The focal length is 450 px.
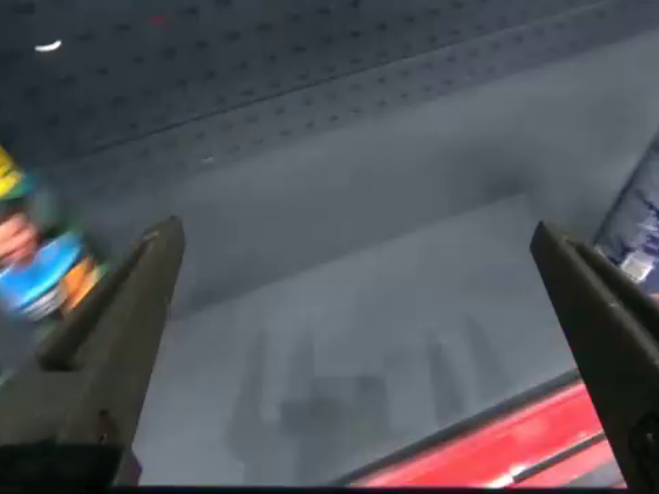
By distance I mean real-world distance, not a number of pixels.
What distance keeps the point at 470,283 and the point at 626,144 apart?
0.698ft

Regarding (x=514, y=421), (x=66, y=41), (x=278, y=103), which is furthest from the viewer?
(x=278, y=103)

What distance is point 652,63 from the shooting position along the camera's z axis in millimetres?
476

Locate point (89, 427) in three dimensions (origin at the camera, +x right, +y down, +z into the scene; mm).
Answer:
(-39, 30, 73)

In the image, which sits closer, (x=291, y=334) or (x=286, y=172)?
(x=291, y=334)

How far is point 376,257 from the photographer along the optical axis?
1.114 feet

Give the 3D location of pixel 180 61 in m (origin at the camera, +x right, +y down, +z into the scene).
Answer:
(-0.116, -0.145, 0.353)

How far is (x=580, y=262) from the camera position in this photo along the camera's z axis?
106 mm

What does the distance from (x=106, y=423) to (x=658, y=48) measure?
62.8cm

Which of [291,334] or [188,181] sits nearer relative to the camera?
[291,334]

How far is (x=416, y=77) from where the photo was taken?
1.437 feet

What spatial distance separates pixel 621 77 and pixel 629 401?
491 millimetres

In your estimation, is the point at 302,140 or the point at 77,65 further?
the point at 302,140

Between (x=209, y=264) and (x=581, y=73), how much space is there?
16.76 inches

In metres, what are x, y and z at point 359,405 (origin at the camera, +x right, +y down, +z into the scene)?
(0.017, 0.094, 0.266)

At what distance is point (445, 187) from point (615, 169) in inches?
5.54

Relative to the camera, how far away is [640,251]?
9.41 inches

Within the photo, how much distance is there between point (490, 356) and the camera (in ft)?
0.915

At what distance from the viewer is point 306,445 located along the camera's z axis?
0.253 metres

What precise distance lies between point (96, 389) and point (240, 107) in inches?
13.95

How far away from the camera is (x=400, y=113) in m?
0.454

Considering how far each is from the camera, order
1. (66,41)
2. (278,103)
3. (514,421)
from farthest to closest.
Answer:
(278,103), (66,41), (514,421)

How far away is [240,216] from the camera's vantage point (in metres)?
0.384
